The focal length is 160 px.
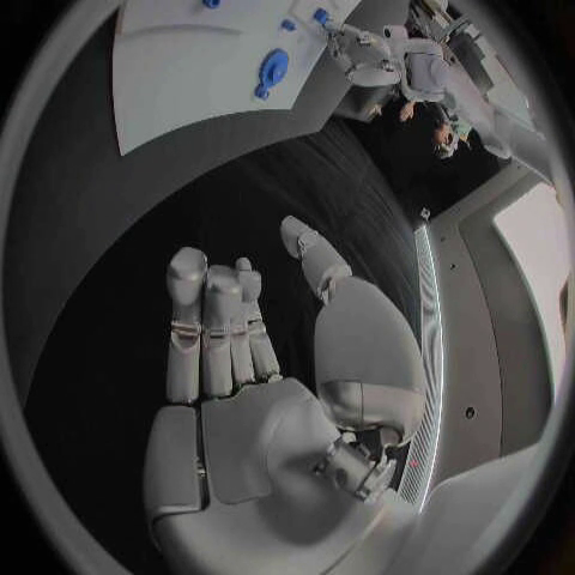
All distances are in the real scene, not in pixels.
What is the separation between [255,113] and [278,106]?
0.071 meters

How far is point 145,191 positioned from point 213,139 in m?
0.138

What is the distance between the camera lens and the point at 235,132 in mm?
259

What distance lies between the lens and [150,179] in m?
0.170

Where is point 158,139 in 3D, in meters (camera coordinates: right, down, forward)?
(-0.158, -0.151, 0.137)

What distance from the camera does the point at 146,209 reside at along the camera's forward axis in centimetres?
19.9

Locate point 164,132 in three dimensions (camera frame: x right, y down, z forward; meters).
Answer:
(-0.149, -0.157, 0.136)

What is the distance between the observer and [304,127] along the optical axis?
50.7 cm

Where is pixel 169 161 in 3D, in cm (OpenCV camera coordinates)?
(-17.0, -15.2, 18.0)

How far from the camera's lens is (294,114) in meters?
0.372

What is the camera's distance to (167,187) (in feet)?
0.706

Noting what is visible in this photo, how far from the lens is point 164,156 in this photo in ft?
0.543

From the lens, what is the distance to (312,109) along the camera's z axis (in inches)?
16.57

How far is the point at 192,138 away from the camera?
18.6 centimetres
